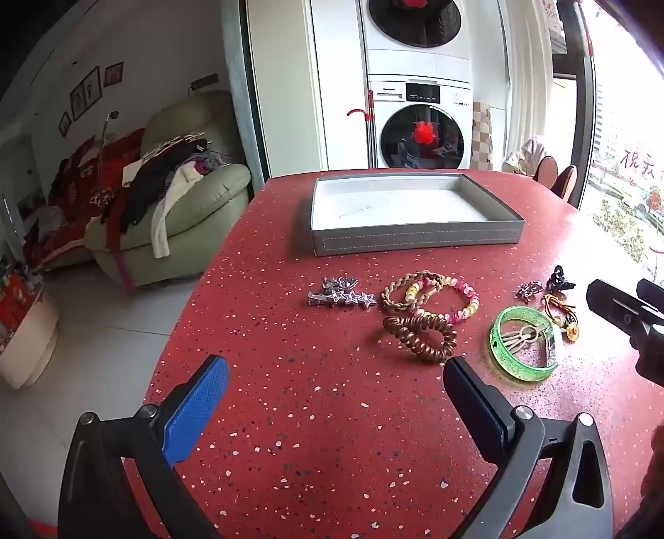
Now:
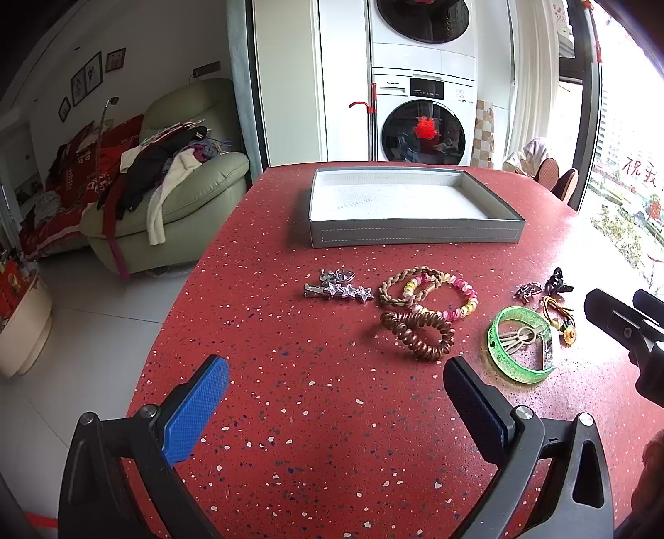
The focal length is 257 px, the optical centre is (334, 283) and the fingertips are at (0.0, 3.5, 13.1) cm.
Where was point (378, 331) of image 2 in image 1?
[381, 336]
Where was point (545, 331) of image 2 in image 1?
[548, 328]
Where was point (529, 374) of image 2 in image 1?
[533, 372]
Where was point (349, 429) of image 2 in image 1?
[355, 432]
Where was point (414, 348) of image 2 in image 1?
[417, 351]
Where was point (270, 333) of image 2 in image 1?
[276, 341]
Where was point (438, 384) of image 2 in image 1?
[441, 386]
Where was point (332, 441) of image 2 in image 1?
[338, 444]
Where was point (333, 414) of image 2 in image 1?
[339, 418]
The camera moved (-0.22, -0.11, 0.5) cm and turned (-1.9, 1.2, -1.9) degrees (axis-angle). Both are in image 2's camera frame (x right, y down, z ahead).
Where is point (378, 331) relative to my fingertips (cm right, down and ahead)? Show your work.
Match in image 1: (381, 336)
Lens distortion: small
With the camera's turn undone = (381, 336) rotated by (1.9, -1.2, 1.9) degrees = (374, 328)
Parallax in x = 374 - 378 = -4 px, too small to triangulate
Estimated depth ≈ 20.5 cm
Right of the camera = (x - centre x) · depth / focal length = (378 - 334) · 20.5 / 257 = 3.5 cm
Down from the camera = (y - centre y) · depth / focal length = (331 - 283) · 20.5 / 257 = 3.8 cm
From the fingertips = (right, down, depth) - fingertips = (3.5, 3.8, 20.5) - (0.0, 3.5, 13.1) = (3.5, 0.3, 7.4) cm
If I closed now, would that point be between the fingertips? no
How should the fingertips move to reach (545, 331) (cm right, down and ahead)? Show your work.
Match in image 1: (548, 328)
Lens distortion: too large to triangulate
Estimated depth ≈ 17.2 cm
Right of the camera ≈ 19.3 cm
Down from the camera ≈ 4.3 cm
From the fingertips = (right, down, depth) - fingertips = (19.3, 4.3, 17.2) - (0.0, 3.5, 13.1) = (19.3, 0.8, 4.1) cm
If I closed now, would that point be between the fingertips? no
